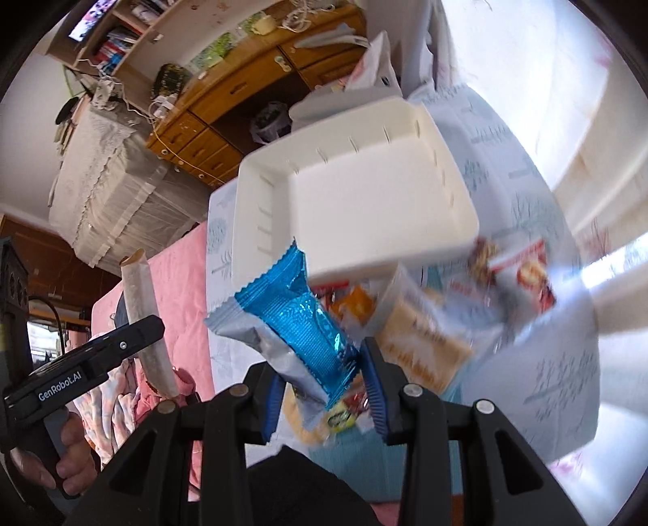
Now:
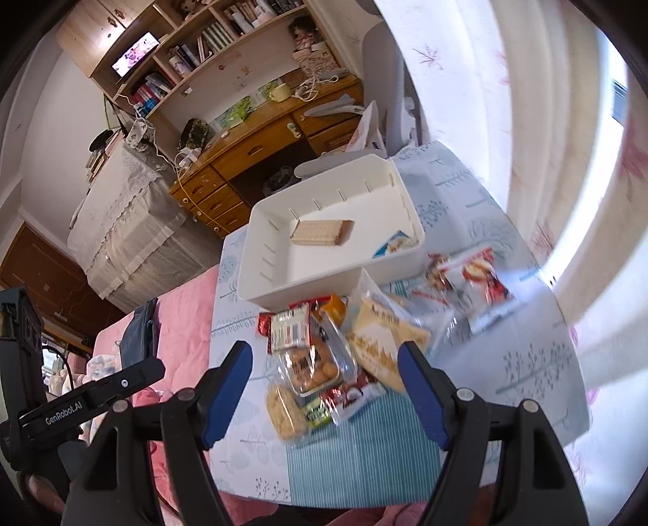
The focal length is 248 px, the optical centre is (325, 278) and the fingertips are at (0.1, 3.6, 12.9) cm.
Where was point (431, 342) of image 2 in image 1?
[475, 355]
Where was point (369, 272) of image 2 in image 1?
[405, 266]
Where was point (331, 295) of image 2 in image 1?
[351, 283]
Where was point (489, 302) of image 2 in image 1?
[539, 313]
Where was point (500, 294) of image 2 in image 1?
[549, 303]
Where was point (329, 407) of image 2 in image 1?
[353, 414]
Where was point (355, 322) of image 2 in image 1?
[385, 323]
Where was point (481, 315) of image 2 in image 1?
[527, 324]
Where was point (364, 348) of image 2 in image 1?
[395, 355]
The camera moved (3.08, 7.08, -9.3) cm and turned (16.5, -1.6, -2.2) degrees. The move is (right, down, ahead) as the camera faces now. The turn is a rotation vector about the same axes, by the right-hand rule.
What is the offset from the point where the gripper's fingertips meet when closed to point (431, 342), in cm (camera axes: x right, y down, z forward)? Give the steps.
In image 1: (475, 355)
Lens distortion: too large to triangulate
Depth ~ 27.4 cm
Right of the camera ~ 12.9 cm
Down from the camera ~ 7.7 cm
From the fingertips = (right, down, depth) - fingertips = (12.9, 7.7, 27.4) - (0.1, 3.6, 12.9) = (12.8, 4.1, 14.5) cm
Between the fingers? no
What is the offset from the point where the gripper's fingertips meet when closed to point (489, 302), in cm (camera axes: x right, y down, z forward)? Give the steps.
In image 1: (539, 313)
Lens distortion: too large to triangulate
Depth ~ 26.0 cm
Right of the camera ~ 20.4 cm
Down from the camera ~ 2.9 cm
From the fingertips = (right, down, depth) - fingertips = (20.4, 2.9, 26.0) - (0.1, 3.6, 12.9) = (20.3, -0.7, 13.1) cm
Between the fingers? no
